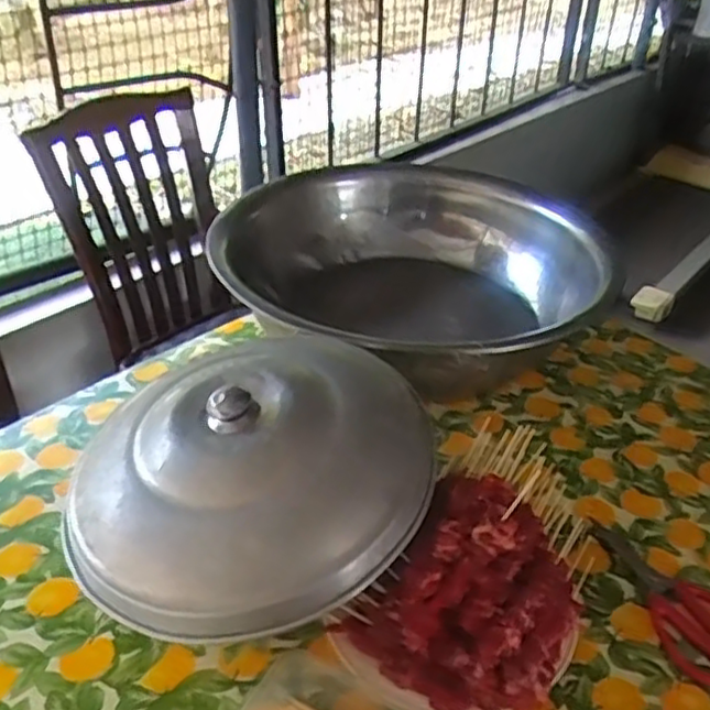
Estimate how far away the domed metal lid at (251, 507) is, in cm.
71.8
